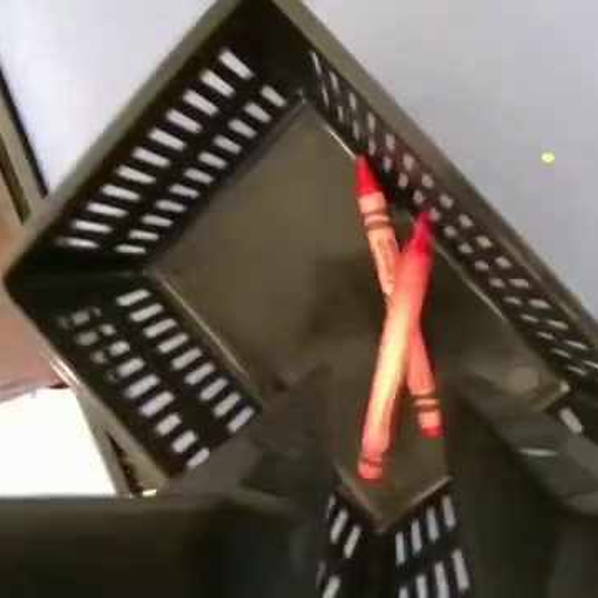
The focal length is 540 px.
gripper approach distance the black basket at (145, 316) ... 7.0 cm
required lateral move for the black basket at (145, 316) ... Left
